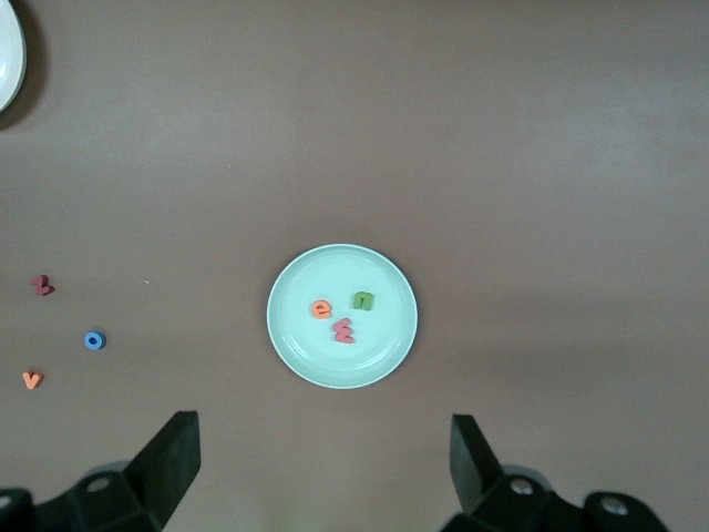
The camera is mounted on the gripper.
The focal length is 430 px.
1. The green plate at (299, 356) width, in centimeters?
roughly 20.0 centimeters
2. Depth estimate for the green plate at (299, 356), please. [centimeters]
Depth: 58.9 centimeters.
